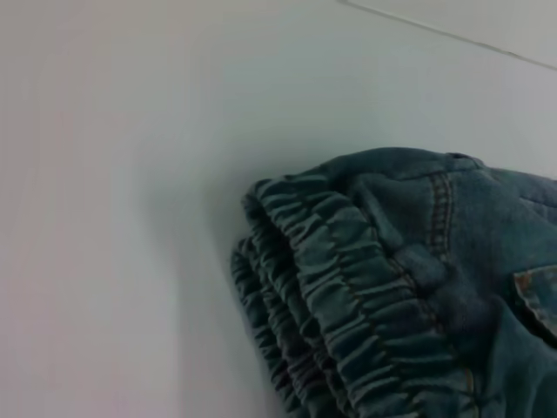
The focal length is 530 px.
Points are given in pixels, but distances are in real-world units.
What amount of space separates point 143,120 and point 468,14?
0.983ft

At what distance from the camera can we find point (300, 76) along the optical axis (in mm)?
298

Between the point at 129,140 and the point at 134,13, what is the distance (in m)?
0.076

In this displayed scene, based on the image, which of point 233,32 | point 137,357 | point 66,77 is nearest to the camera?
point 137,357

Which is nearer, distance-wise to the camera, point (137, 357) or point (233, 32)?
point (137, 357)

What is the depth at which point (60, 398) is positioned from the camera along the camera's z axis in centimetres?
17.5

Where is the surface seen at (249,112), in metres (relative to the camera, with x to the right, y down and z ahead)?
(-0.012, -0.050, 0.268)

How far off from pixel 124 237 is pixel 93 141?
4.5 centimetres

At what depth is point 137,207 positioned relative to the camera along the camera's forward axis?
218 mm

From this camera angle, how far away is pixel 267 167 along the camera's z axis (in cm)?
25.7

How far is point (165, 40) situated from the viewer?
0.266 metres

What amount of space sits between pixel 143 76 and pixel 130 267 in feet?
0.315

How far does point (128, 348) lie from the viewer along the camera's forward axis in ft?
0.629

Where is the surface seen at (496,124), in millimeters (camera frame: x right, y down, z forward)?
(152, -59, 363)

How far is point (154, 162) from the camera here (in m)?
0.231

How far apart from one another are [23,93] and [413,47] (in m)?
0.252

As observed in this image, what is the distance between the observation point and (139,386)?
0.188 m

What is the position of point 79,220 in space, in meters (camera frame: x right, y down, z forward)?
(-0.074, 0.004, 0.205)

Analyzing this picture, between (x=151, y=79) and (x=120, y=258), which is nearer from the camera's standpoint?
(x=120, y=258)

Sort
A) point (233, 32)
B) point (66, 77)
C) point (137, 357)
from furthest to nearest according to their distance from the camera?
point (233, 32) > point (66, 77) > point (137, 357)

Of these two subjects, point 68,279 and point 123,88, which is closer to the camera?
point 68,279

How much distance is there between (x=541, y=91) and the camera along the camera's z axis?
415 millimetres

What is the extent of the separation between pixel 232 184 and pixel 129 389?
100mm
